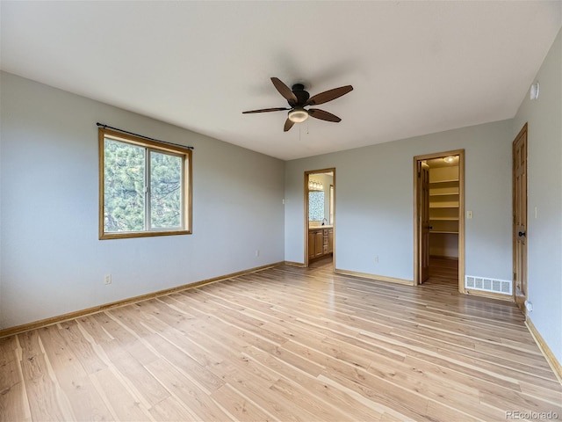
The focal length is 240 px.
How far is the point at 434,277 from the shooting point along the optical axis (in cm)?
445

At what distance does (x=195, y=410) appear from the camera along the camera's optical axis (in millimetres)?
1431

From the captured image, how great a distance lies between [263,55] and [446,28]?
1.35 meters

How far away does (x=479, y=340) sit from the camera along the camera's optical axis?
2195 mm

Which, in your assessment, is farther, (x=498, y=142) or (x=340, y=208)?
(x=340, y=208)

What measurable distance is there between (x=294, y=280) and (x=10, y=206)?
3672mm

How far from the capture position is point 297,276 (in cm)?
458

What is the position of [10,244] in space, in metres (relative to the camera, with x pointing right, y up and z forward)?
(-2.58, -0.32, 2.30)

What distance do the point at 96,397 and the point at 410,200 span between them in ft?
14.4

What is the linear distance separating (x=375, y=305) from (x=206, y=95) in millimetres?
3237

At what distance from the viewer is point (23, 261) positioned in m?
2.36

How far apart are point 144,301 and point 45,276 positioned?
107 centimetres

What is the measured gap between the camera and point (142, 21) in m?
1.67

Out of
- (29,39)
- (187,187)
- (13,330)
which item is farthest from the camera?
(187,187)

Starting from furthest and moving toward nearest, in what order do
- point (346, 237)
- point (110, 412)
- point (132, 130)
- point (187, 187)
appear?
point (346, 237) > point (187, 187) > point (132, 130) > point (110, 412)

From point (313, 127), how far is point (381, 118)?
923 mm

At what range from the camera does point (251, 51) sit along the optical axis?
76.8 inches

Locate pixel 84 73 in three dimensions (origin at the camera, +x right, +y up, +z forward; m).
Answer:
(-1.86, 1.30, 2.28)

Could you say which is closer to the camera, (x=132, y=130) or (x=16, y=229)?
(x=16, y=229)

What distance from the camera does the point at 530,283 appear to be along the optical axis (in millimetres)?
2396

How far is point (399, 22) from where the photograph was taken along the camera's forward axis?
1.65 m

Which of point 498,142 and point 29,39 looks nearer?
point 29,39

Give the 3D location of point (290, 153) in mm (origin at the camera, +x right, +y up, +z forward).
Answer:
(195, 1215, 5094)
